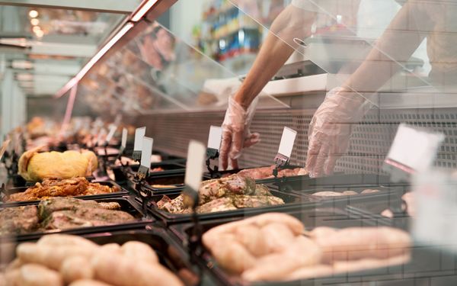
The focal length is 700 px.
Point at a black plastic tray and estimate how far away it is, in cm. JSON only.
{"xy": [235, 213], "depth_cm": 105.6}
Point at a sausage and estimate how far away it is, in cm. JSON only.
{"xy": [364, 243], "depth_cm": 83.1}
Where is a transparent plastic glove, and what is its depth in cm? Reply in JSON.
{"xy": [333, 130], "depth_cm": 130.0}
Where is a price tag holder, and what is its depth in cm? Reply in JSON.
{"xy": [193, 172], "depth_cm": 90.7}
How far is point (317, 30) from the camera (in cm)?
116.4
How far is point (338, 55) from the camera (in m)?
1.161
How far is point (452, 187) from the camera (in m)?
0.857
